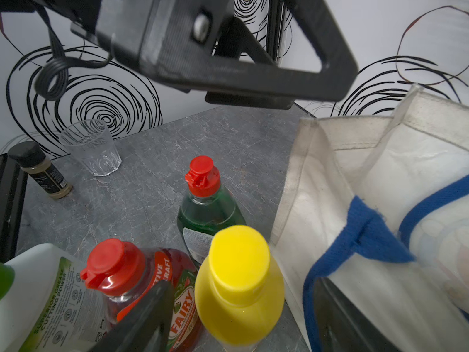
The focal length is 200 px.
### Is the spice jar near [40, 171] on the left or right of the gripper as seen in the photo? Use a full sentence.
The lateral correction needed for the spice jar near [40, 171] is to the left.

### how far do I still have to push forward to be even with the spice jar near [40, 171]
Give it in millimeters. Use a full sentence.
The along-axis distance from the fingertips to the spice jar near [40, 171] works out to 253 mm.

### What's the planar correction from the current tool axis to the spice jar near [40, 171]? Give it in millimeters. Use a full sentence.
In gripper coordinates, pointing the fingers straight at the spice jar near [40, 171] calls for a shift of 366 mm to the left and 64 mm down.

